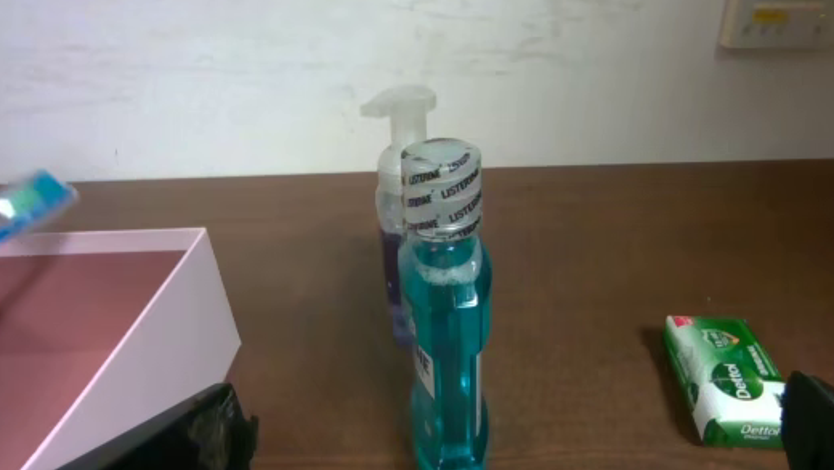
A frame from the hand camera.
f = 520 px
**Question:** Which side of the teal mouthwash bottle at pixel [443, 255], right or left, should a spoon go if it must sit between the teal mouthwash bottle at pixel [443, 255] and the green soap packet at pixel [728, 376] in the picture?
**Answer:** right

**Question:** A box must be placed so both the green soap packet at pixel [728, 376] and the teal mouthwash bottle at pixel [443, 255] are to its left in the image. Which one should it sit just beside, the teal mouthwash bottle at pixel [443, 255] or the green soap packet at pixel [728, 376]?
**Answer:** the green soap packet

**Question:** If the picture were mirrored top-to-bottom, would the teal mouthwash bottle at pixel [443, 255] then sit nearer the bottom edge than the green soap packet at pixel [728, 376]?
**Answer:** yes

